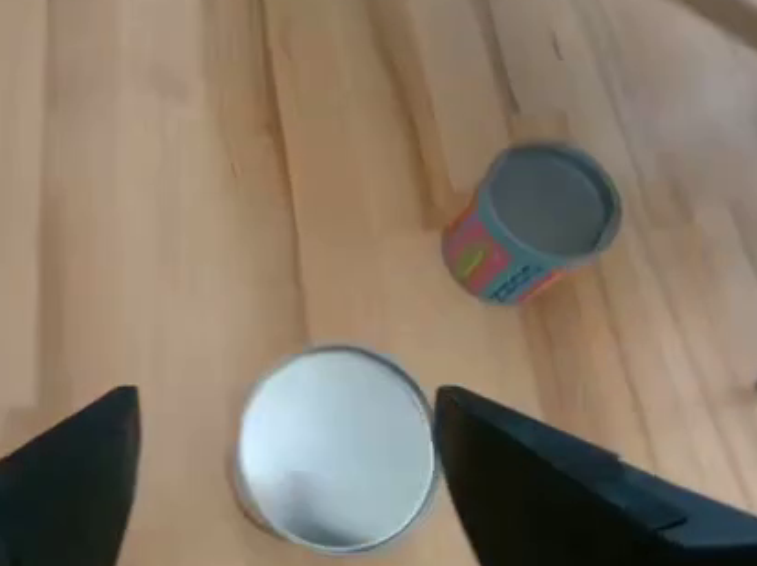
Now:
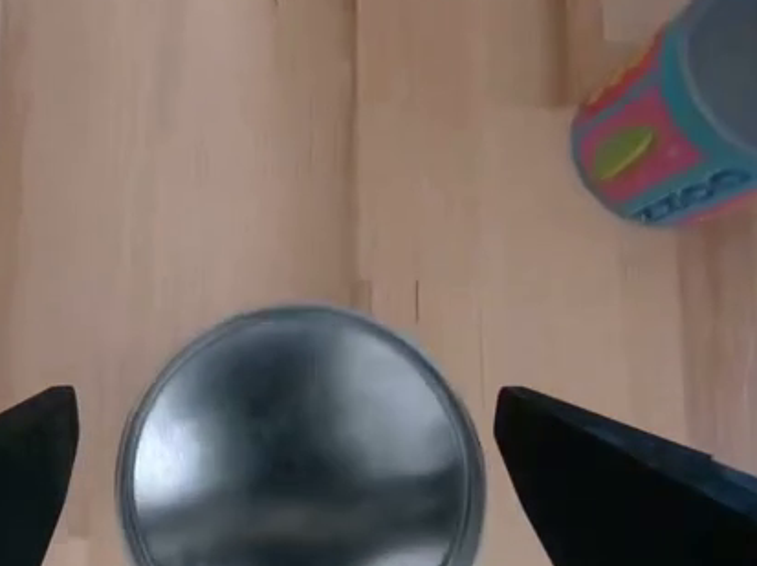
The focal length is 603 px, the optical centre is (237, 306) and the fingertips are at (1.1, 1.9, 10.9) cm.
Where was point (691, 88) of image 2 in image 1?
[497, 220]
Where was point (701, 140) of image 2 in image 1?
[508, 249]
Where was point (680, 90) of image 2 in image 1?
[491, 221]
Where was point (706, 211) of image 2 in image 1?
[529, 292]
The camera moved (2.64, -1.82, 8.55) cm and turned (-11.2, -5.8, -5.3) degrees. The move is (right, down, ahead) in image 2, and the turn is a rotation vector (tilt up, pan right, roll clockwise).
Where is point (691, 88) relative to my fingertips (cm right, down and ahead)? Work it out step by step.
Match in image 1: (497, 220)
Lens distortion: small
With the camera's turn undone = (497, 220) rotated by (11.2, 5.8, 5.3) degrees = (601, 117)
Disparity in x = 601 − 691 = -90 px
Pixels from centre = 601 − 237 = 364 px
Depth = (focal length × move right − pixels from centre × move ahead) / disparity = (603 × 2.64 − 364 × 8.55) / (-90) = (1591.92 − 3112.2) / (-90) = -1520.28 / (-90) = 16.9 cm
Right of the camera ≈ 12.9 cm
Down from the camera ≈ -6.2 cm
From the fingertips = (right, down, depth) − fingertips = (12.9, -6.2, 16.9) − (1.1, 1.9, 10.9) = (11.8, -8.1, 6.0) cm
Between the fingers? no
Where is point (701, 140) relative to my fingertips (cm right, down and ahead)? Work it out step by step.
Match in image 1: (508, 249)
Lens distortion: small
With the camera's turn undone = (508, 249) rotated by (11.2, 5.8, 5.3) degrees = (607, 151)
Disparity in x = 607 − 701 = -94 px
Pixels from centre = 607 − 237 = 370 px
Depth = (focal length × move right − pixels from centre × move ahead) / disparity = (603 × 2.64 − 370 × 8.55) / (-94) = (1591.92 − 3163.5) / (-94) = -1571.58 / (-94) = 16.7 cm
Right of the camera ≈ 13.0 cm
Down from the camera ≈ -4.7 cm
From the fingertips = (right, down, depth) − fingertips = (13.0, -4.7, 16.7) − (1.1, 1.9, 10.9) = (11.9, -6.6, 5.8) cm
Between the fingers? no
